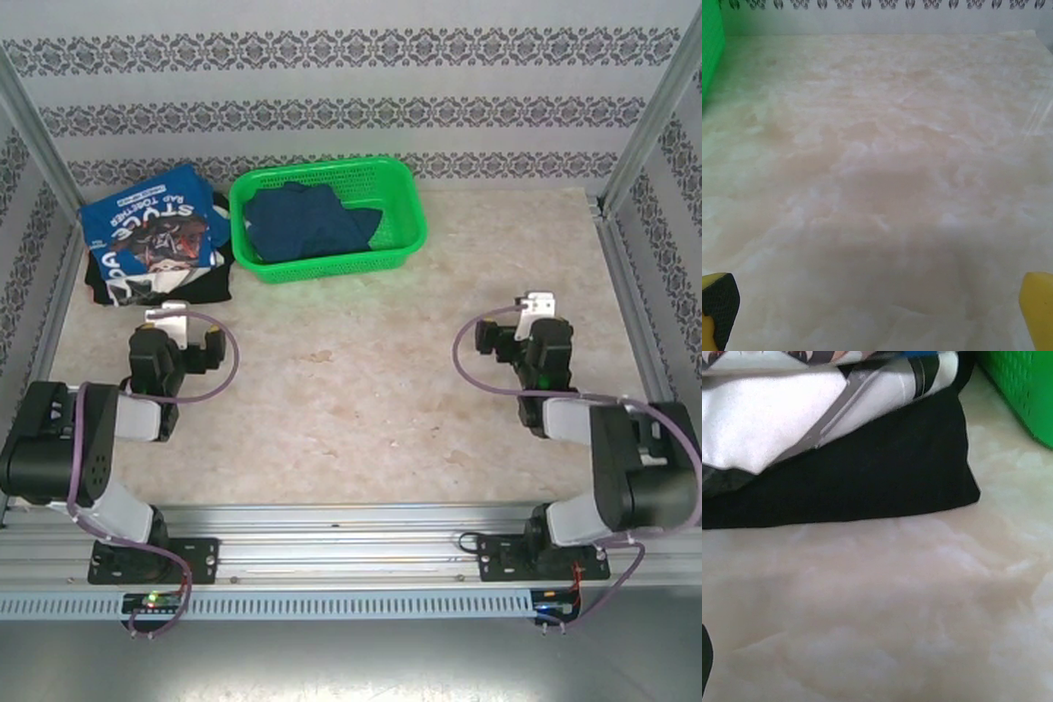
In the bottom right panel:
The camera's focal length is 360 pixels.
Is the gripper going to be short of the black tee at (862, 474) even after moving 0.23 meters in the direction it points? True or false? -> False
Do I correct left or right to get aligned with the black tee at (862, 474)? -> Left
